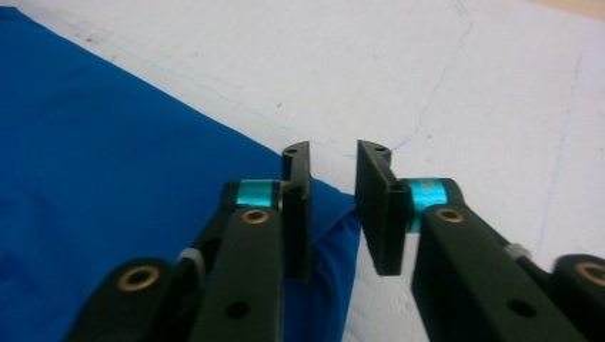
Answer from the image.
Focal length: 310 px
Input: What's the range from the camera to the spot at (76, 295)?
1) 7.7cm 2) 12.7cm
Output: 2
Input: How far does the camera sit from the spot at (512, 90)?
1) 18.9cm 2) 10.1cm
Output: 1
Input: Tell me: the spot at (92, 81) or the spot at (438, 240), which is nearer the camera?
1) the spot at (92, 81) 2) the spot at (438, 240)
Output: 2
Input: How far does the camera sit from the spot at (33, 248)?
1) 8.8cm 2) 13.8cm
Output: 2
